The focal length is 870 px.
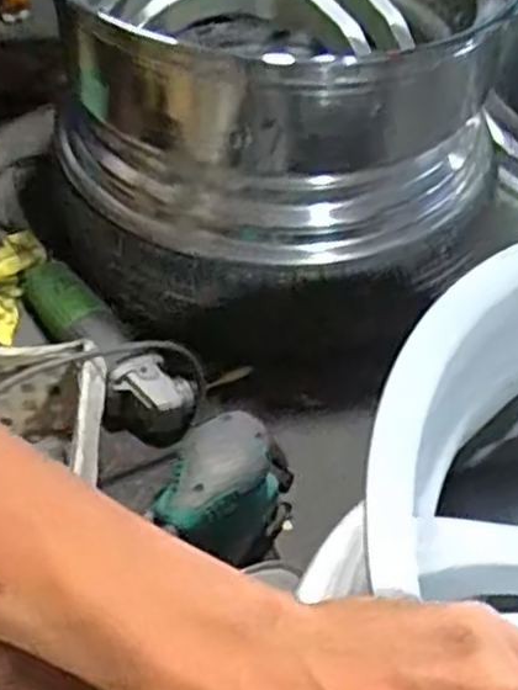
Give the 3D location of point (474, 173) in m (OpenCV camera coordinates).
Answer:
(0.236, -0.189, 0.945)

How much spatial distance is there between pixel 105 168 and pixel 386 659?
27.52 inches

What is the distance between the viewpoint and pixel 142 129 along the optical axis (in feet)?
2.82

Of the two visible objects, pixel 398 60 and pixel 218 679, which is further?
pixel 398 60

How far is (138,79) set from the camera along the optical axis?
0.80 m

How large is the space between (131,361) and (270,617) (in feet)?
1.97

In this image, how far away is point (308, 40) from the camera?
89.1 cm

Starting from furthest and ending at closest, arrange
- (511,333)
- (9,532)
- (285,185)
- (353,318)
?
(353,318) > (285,185) > (511,333) > (9,532)

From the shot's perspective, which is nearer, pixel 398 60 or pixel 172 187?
pixel 398 60

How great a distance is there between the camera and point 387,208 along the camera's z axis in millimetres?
846

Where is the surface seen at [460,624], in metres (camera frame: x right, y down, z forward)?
(0.065, 0.090, 0.281)

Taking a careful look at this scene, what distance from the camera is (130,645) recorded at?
0.26 metres

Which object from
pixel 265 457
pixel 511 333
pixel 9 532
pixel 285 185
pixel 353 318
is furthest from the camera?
pixel 353 318

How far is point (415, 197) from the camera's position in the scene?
855mm

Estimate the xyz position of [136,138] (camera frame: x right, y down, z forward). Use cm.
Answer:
(-12.0, -20.2, 84.4)

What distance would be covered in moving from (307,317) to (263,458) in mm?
209

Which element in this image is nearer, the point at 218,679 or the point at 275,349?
the point at 218,679

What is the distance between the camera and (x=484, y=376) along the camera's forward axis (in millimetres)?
472

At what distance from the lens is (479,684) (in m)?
0.27

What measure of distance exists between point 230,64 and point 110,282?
0.28 m

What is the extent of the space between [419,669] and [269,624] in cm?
4.9

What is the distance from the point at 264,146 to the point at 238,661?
1.931ft

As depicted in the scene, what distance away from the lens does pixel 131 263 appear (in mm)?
908
